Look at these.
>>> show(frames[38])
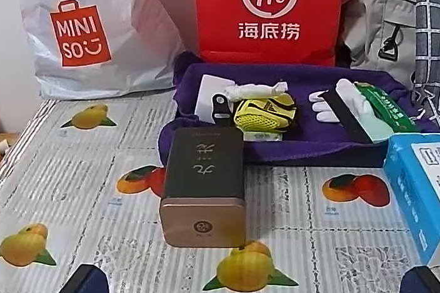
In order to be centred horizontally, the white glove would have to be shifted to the left.
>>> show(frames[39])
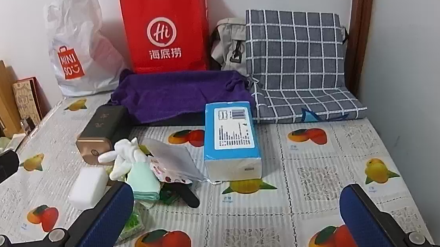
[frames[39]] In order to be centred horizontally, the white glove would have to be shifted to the right.
